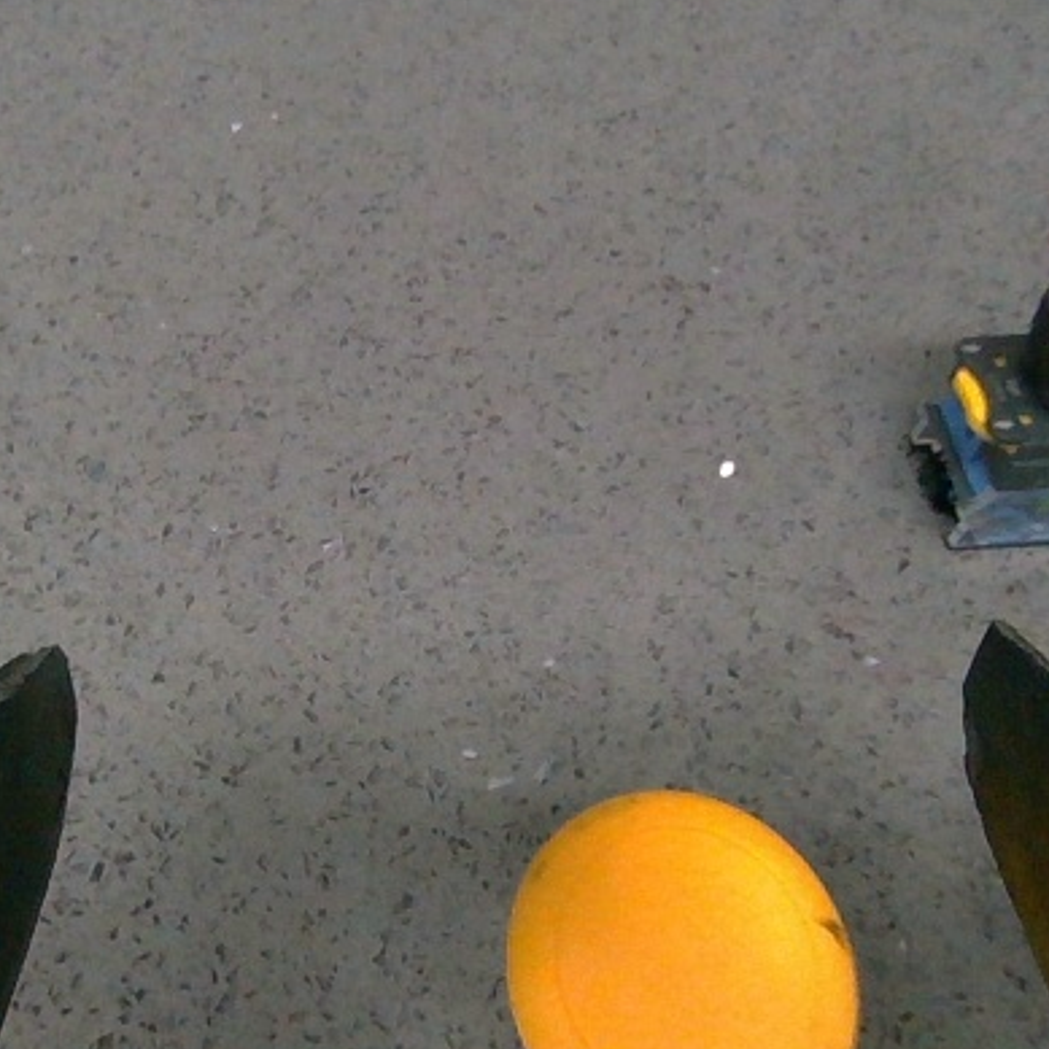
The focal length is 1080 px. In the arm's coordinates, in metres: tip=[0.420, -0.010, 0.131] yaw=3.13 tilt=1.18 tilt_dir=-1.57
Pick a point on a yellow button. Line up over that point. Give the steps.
Yellow button: at (680, 950)
Spot straight below the gripper: (473, 934)
Error right in the picture ≈ 0.019 m
Error up in the picture ≈ -0.019 m
Picture right, in the arm's axes = (cos(yaw), sin(yaw)) = (cos(3.13), sin(3.13)) = (-1.000, 0.012)
Picture up, in the arm's axes = (-sin(yaw), cos(yaw)) = (-0.012, -1.000)
Move = error right × picture right + error up × picture up = 0.019 × (-1.000, 0.012) + (-0.019) × (-0.012, -1.000) = (-0.019, 0.019) m
Target = tip + move = (0.420, -0.010) + (-0.019, 0.019) = (0.401, 0.009) m
Length of the move = √((-0.019)² + 0.019²) = 0.027 m
Lined up to begin with (within 0.02 m)? 0.027 ≥ 0.02, so no
